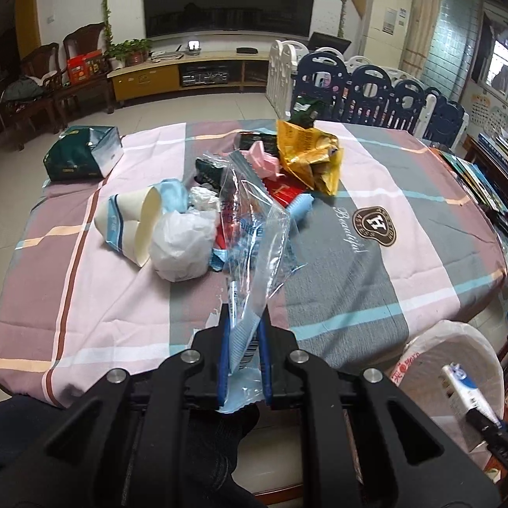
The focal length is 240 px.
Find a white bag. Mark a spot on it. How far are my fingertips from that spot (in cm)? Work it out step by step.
Where the fingertips would meet: pixel (242, 314), depth ≈ 13.1 cm
White bag: pixel (182, 242), depth ≈ 22.5 cm
Forward = object depth − fingertip depth = 22.5 − 13.1 = 9.4 cm
Right of the fingertips ≈ -5.7 cm
Down from the fingertips ≈ -4.3 cm
Straight-line distance = √(forward² + right² + down²) = √(9.4² + (-5.7)² + (-4.3)²) = 11.8 cm
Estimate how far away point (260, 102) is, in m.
1.84
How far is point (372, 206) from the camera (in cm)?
35.6
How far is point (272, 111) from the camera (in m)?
1.74
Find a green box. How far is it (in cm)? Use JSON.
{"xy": [84, 150], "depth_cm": 33.6}
